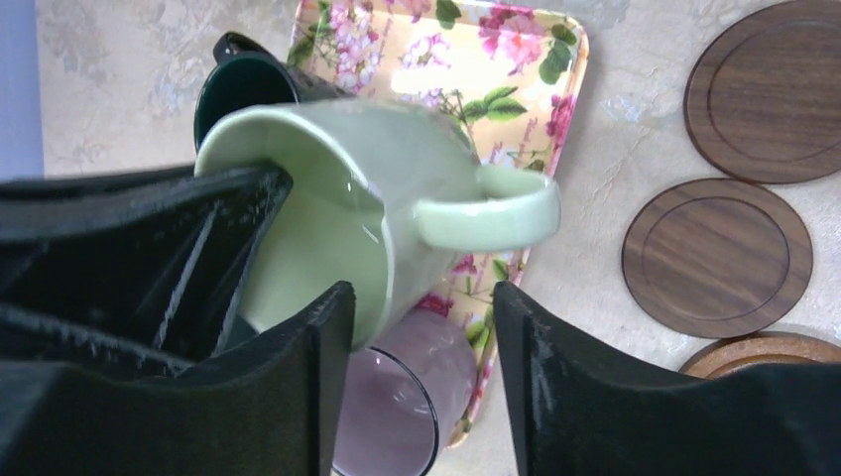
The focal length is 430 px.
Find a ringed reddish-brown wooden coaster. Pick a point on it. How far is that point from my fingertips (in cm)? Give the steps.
Where the fingertips would meet: at (423, 289), depth ≈ 15.0 cm
Ringed reddish-brown wooden coaster: at (716, 248), depth ≈ 23.5 cm
Forward = object depth − fingertip depth = 23.5 − 15.0 = 8.5 cm
Right of the fingertips ≈ 16.0 cm
Down from the fingertips ≈ -1.3 cm
Straight-line distance = √(forward² + right² + down²) = √(8.5² + 16.0² + (-1.3)²) = 18.2 cm
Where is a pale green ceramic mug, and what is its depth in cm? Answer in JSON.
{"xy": [395, 205], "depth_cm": 12.0}
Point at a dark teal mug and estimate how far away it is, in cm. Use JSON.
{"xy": [252, 79], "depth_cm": 27.1}
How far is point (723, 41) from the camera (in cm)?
22.2
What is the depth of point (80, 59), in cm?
44.9
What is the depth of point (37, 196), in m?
0.116
